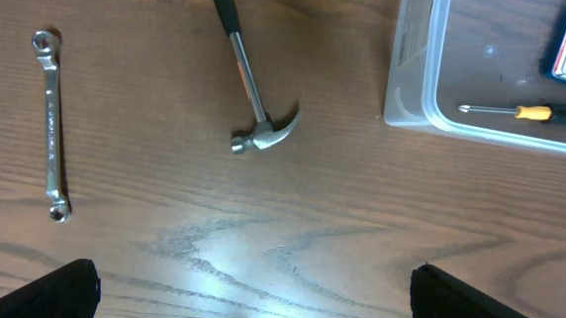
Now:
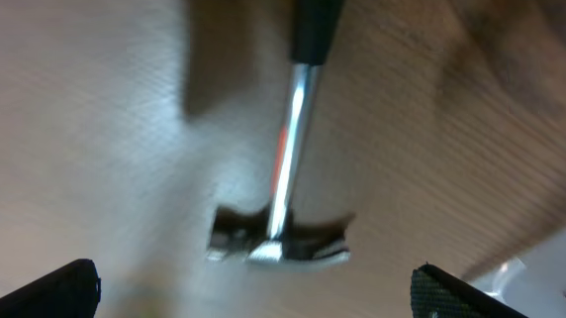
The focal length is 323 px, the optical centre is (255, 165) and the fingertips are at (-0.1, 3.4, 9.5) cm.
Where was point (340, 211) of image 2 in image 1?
[290, 102]
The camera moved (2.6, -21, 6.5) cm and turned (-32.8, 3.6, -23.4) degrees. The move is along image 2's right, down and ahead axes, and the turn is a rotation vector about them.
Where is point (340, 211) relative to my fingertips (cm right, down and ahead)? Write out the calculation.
In image 1: (290, 102)
Lens distortion: small
Without the rotation = (290, 102) rotated by (32.8, -3.6, 23.4) degrees = (353, -111)
Shift in y = -111 − 211 = -322 px
Pixels from centre = -111 − 165 = -276 px
Depth = (focal length × move down − pixels from centre × move ahead) / shift = (323 × (-21) − (-276) × 6.5) / (-322) = (-6783 − (-1794)) / (-322) = -4989 / (-322) = 15.5 cm
Right of the camera = (x − centre x) × depth / focal length = (340 − 255) × 15.5 / 323 = 4.1 cm
Down from the camera = (y − centre y) × depth / focal length = (211 − 165) × 15.5 / 323 = 2.2 cm
Offset = (right, down, depth) − fingertips = (4.1, 2.2, 15.5) − (-0.1, 3.4, 9.5) = (4.2, -1.2, 6.0) cm
Between the fingers? no
